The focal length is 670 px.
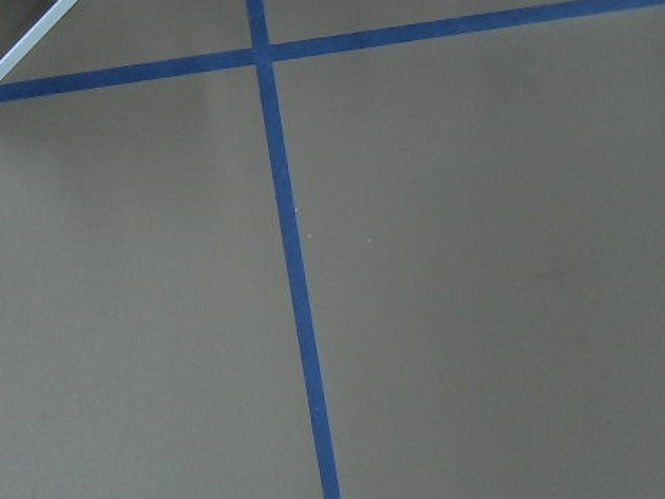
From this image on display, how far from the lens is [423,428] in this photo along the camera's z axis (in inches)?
15.53

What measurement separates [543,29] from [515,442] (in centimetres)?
24.4

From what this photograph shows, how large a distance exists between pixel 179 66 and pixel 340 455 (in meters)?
0.242

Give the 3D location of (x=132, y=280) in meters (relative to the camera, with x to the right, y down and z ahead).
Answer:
(-0.114, 0.017, 0.377)

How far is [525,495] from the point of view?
15.79 inches

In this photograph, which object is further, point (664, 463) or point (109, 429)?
point (664, 463)

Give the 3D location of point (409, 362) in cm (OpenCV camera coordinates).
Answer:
(4.5, 6.6, 39.3)

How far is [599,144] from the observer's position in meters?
0.399

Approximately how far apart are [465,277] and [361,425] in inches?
4.14

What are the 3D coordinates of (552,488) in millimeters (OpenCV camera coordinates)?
(131, 142, 402)

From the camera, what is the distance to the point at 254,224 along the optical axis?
38.2 centimetres

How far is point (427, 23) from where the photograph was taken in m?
0.387

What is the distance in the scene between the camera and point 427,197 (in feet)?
1.281

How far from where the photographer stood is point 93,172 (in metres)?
0.373

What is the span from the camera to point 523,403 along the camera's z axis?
399 millimetres

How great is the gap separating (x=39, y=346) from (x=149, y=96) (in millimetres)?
154

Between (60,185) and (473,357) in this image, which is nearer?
(60,185)

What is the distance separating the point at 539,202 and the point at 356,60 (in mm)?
136

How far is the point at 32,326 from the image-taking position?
1.222 ft

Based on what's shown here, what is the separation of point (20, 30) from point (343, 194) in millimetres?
202
